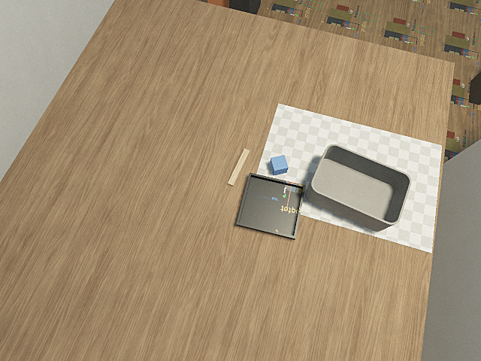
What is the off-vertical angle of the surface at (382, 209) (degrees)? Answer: 90
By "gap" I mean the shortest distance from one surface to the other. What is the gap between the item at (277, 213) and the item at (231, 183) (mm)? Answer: 25
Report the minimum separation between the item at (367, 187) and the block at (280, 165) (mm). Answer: 62
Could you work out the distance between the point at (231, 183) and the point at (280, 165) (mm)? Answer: 129
